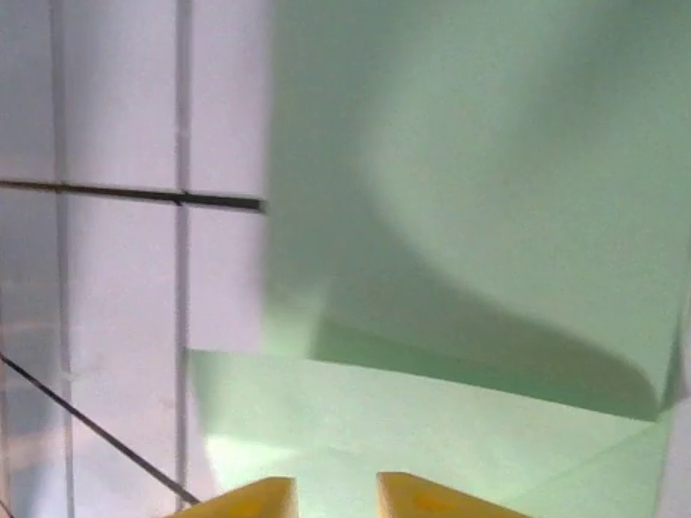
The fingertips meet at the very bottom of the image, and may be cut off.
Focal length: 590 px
The end effector points straight at the paper seen at (x=498, y=98) after shifting 3.0 cm to the right and 5.6 cm up.
The paper seen at (x=498, y=98) lies ahead of the gripper tips, along the gripper axis, by 4.3 cm.
